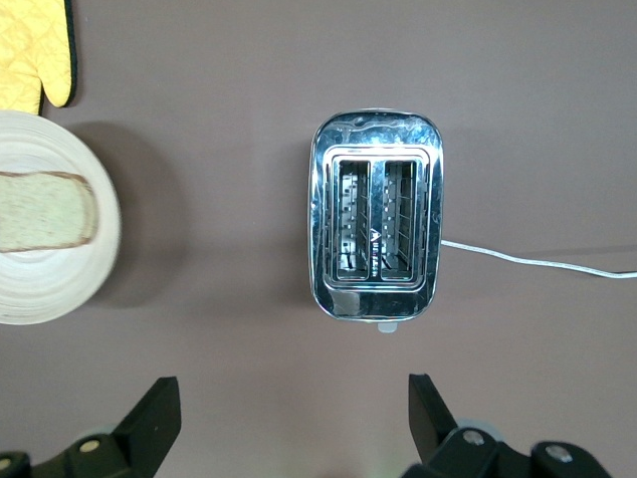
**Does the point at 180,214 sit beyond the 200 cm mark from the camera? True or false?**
False

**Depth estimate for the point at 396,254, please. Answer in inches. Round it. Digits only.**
20

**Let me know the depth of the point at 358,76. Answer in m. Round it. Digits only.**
0.60

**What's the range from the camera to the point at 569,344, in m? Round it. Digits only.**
0.65

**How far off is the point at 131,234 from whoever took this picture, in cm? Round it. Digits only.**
65

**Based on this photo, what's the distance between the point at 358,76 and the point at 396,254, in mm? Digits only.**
286

